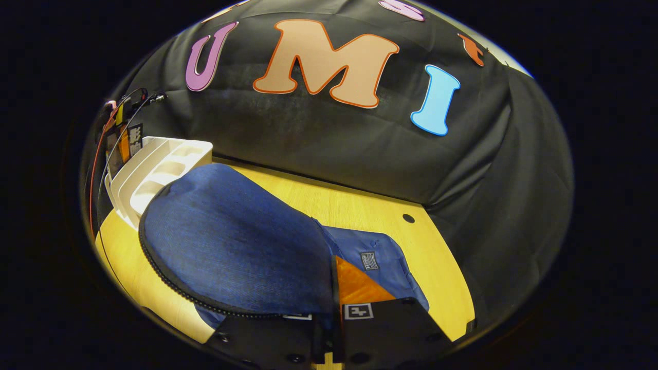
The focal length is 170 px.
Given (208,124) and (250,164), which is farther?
(250,164)

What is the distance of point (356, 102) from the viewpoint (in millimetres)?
391

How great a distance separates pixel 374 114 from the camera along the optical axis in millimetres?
417

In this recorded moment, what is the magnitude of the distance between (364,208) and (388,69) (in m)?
0.492

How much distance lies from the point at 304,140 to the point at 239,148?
0.732ft

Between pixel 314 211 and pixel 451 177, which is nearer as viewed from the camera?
pixel 314 211

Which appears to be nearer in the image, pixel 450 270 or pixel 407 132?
pixel 450 270

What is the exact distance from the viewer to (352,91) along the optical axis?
14.47 inches

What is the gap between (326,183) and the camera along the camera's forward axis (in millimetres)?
578

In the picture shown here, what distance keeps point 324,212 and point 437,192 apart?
49.8 centimetres

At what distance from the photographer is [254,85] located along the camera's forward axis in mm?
331

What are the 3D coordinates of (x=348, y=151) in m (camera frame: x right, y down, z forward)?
(0.056, -0.133, 0.488)

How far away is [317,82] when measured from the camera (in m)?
0.343

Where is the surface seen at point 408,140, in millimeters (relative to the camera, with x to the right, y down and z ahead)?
(255, -183, 470)

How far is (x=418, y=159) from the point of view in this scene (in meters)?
0.510

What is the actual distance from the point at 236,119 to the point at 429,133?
0.619 metres

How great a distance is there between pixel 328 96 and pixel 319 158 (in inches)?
8.40

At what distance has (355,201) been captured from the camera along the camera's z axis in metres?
0.531

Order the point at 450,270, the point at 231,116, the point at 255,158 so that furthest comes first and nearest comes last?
the point at 255,158 > the point at 231,116 > the point at 450,270

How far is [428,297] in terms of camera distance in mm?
244

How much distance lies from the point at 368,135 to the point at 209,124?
0.523m

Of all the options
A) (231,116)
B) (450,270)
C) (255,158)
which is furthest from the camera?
(255,158)

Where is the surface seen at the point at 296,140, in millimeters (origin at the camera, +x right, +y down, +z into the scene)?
(-99, -167, 462)
